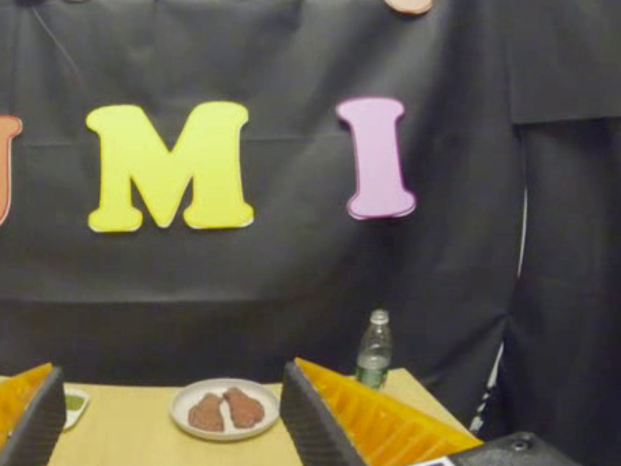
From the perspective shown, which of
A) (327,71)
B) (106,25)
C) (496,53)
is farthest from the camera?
(496,53)

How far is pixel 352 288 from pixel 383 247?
0.431 feet

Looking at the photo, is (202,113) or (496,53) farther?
(496,53)

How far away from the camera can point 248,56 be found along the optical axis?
0.954 meters

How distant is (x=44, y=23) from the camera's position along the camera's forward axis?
756 millimetres

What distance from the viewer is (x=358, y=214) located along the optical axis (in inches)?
40.25

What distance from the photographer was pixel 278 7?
3.160 ft

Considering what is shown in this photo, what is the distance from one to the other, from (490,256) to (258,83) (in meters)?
0.793

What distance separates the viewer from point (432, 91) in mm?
1059

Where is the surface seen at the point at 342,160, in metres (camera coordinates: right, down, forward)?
(0.079, -0.187, 1.010)

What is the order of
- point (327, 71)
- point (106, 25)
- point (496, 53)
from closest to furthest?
1. point (106, 25)
2. point (327, 71)
3. point (496, 53)

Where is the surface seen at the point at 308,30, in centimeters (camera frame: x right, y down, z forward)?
(2.6, -55.8, 99.0)

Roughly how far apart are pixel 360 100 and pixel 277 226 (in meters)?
0.400

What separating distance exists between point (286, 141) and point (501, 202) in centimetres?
63.0

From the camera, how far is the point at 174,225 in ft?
2.988

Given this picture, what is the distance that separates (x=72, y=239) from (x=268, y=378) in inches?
22.77

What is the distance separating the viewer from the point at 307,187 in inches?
38.98

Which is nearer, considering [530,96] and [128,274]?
[128,274]

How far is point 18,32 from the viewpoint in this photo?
72.7 centimetres

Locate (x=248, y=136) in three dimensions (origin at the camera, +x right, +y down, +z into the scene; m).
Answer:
(-0.134, -0.244, 0.961)

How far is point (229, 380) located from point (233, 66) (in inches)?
30.90

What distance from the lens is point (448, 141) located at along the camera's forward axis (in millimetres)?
1103

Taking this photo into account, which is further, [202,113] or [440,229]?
[440,229]
